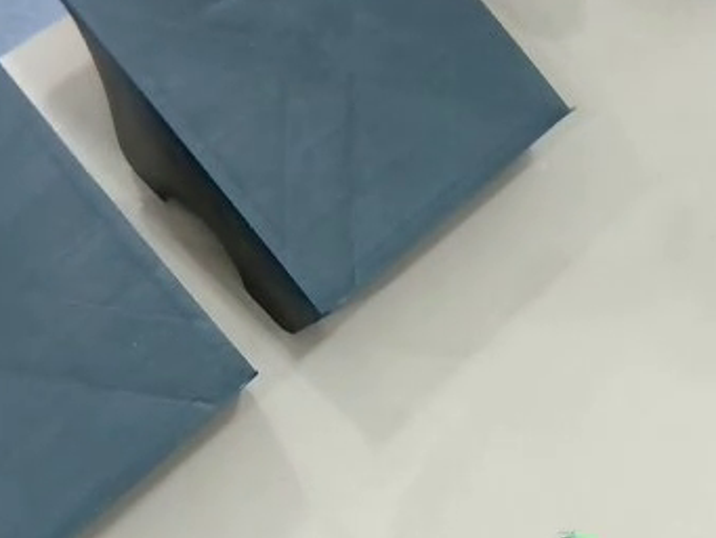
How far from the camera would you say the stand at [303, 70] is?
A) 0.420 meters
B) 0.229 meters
A
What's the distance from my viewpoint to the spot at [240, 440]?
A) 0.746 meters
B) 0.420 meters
B
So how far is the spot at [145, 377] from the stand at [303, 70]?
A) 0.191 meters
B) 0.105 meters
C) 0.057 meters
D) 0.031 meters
A
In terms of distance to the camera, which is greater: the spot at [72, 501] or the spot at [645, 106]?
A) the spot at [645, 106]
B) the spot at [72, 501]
A
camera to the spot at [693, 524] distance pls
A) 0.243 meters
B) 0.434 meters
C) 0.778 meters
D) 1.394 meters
B
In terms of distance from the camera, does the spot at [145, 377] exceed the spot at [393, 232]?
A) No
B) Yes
A
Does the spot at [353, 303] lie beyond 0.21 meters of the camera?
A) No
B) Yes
B
